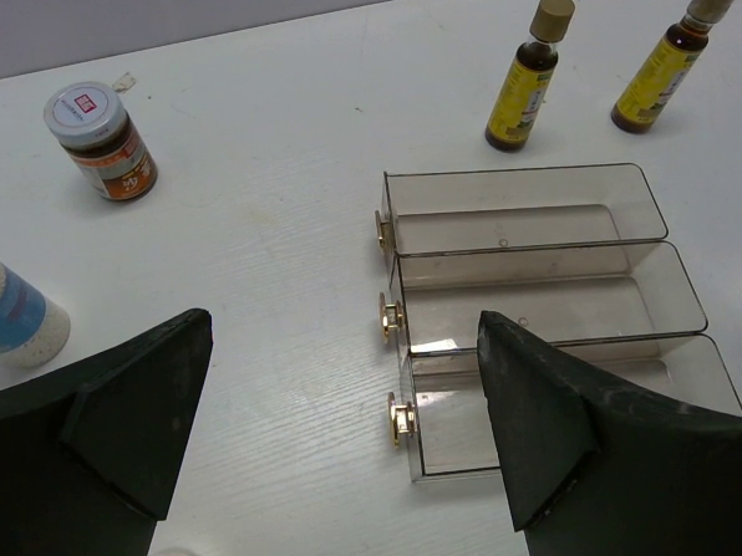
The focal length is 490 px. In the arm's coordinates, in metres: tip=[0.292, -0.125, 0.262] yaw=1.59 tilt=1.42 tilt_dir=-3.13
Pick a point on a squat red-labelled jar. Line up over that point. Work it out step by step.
Squat red-labelled jar: at (90, 122)
Where the gripper would land: (340, 459)
Offset right in the image ~ -0.211 m
Offset up in the image ~ 0.239 m
Image right, in the arm's axes = (cos(yaw), sin(yaw)) = (cos(1.59), sin(1.59)) = (-0.019, 1.000)
Image up, in the arm's axes = (-sin(yaw), cos(yaw)) = (-1.000, -0.019)
Move = offset right * image right + offset up * image up = -0.211 * (-0.019, 1.000) + 0.239 * (-1.000, -0.019) = (-0.235, -0.216) m
Target = tip + move = (0.292, -0.125) + (-0.235, -0.216) = (0.057, -0.341) m
Distance to move = sqrt((-0.235)**2 + (-0.216)**2) = 0.319 m
Lined up before the move (within 0.02 m)? 0.319 >= 0.02, so no
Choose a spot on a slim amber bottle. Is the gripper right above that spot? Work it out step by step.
Slim amber bottle: at (519, 101)
Where the gripper would land: (340, 459)
Offset right in the image ~ 0.158 m
Offset up in the image ~ 0.301 m
Image right, in the arm's axes = (cos(yaw), sin(yaw)) = (cos(1.59), sin(1.59)) = (-0.019, 1.000)
Image up, in the arm's axes = (-sin(yaw), cos(yaw)) = (-1.000, -0.019)
Move = offset right * image right + offset up * image up = 0.158 * (-0.019, 1.000) + 0.301 * (-1.000, -0.019) = (-0.304, 0.152) m
Target = tip + move = (0.292, -0.125) + (-0.304, 0.152) = (-0.012, 0.027) m
Distance to move = sqrt((-0.304)**2 + 0.152**2) = 0.340 m
Lined up (within 0.02 m)? 0.340 >= 0.02, so no
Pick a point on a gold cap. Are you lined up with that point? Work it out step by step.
Gold cap: at (555, 10)
Where the gripper would land: (340, 459)
Offset right in the image ~ 0.160 m
Offset up in the image ~ 0.307 m
Image right, in the arm's axes = (cos(yaw), sin(yaw)) = (cos(1.59), sin(1.59)) = (-0.019, 1.000)
Image up, in the arm's axes = (-sin(yaw), cos(yaw)) = (-1.000, -0.019)
Move = offset right * image right + offset up * image up = 0.160 * (-0.019, 1.000) + 0.307 * (-1.000, -0.019) = (-0.310, 0.154) m
Target = tip + move = (0.292, -0.125) + (-0.310, 0.154) = (-0.018, 0.029) m
Distance to move = sqrt((-0.310)**2 + 0.154**2) = 0.346 m
Lined up (within 0.02 m)? 0.346 >= 0.02, so no
